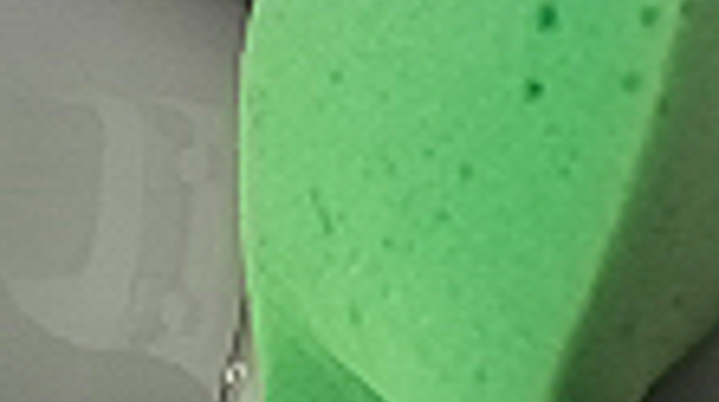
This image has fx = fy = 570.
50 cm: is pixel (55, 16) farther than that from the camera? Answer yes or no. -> No.
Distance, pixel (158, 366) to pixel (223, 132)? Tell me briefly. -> ~13.7 cm
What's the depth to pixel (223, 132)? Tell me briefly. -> Approximately 32.4 cm.
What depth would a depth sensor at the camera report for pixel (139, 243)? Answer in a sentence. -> Its depth is about 30.9 cm.
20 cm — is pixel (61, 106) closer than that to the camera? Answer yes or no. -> No.
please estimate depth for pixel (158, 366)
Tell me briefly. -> Looks like 32.7 cm.
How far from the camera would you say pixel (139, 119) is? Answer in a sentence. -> It's about 30.4 cm away.
